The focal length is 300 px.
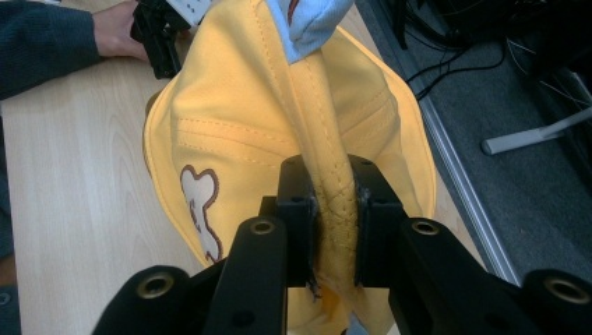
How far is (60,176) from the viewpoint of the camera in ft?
1.268

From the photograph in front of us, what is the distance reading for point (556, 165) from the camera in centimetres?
143.1

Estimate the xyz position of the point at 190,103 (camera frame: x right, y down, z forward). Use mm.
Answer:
(-43, -26, 123)

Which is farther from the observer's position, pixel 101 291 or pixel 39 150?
pixel 39 150

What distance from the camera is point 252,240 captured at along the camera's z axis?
0.222 ft

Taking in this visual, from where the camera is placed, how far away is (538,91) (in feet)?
5.204

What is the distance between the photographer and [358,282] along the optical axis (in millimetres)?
87

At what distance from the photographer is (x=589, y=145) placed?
1.466m

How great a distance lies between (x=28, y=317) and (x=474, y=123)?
63.07 inches

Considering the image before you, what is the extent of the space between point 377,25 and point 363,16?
8.5 cm

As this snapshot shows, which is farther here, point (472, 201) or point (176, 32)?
point (472, 201)

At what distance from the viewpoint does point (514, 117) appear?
4.860 feet

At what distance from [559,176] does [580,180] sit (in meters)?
0.116

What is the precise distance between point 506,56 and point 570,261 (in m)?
1.062

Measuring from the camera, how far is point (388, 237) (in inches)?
3.11

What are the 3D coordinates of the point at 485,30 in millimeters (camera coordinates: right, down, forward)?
(966, -699, 1533)

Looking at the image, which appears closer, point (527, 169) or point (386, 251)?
point (386, 251)

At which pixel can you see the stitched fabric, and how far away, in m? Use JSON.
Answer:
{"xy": [334, 210], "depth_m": 0.086}
